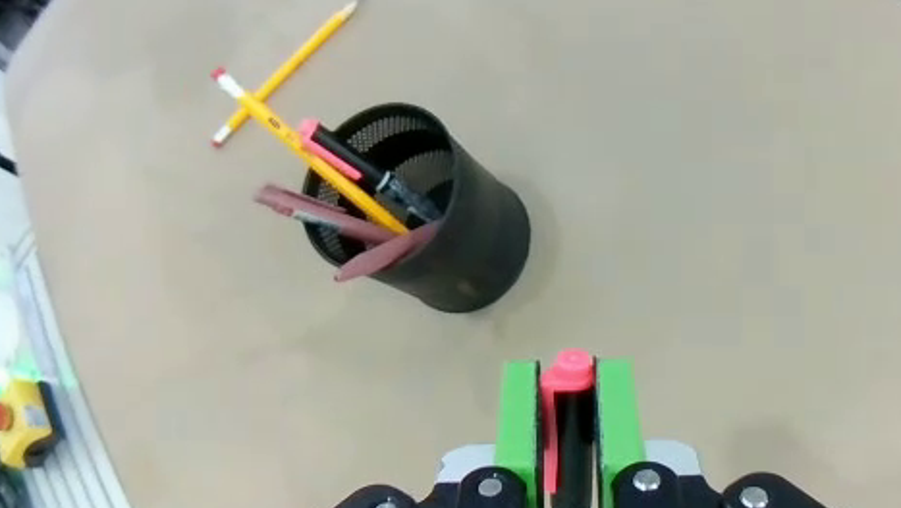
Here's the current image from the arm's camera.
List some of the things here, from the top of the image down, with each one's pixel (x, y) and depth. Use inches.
yellow pencil: [255, 109], 11.9 in
black mesh pen holder: [481, 244], 13.4 in

